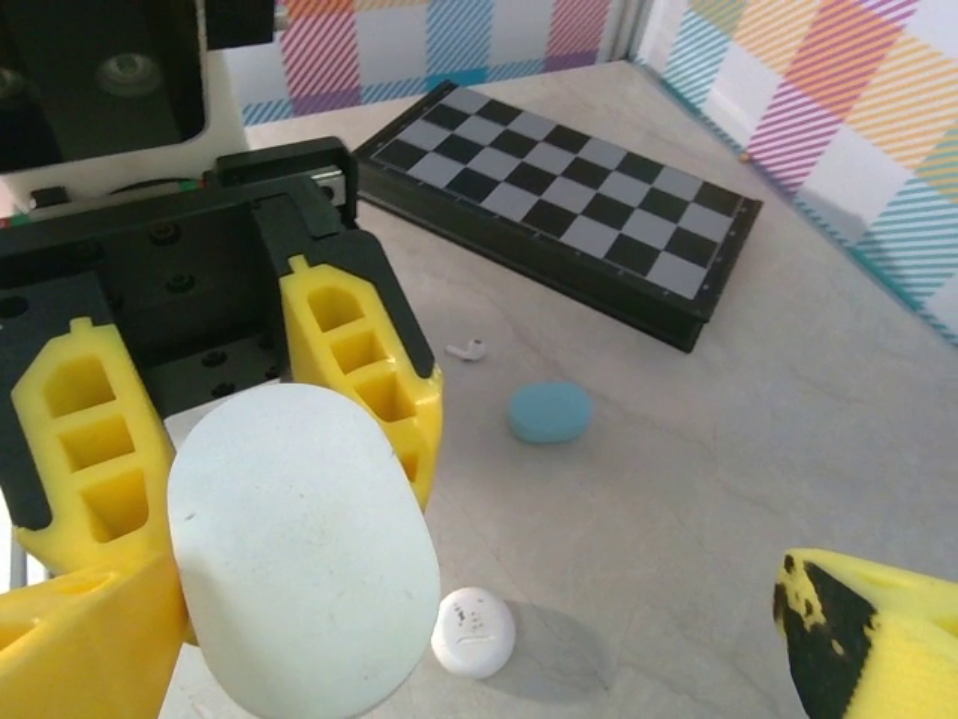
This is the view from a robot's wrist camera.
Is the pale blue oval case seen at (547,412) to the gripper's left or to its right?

right

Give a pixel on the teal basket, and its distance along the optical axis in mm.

not in frame

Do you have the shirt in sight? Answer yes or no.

no

